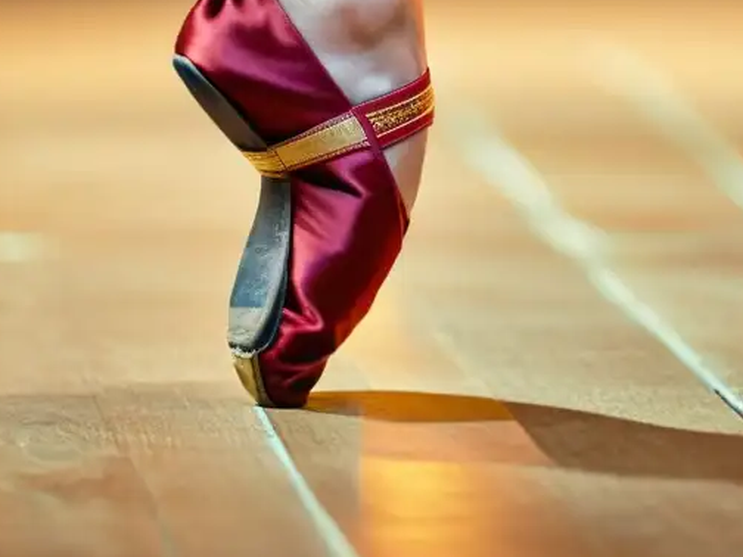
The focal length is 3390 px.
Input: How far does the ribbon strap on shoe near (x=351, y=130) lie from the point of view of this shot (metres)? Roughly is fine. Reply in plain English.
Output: The camera sees the ribbon strap on shoe near (x=351, y=130) at a depth of 1.6 meters.
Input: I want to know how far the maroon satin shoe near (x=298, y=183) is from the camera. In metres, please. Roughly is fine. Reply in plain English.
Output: From where the picture was taken, the maroon satin shoe near (x=298, y=183) is about 1.6 meters away.
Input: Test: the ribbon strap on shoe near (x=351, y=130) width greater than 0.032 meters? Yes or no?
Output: no
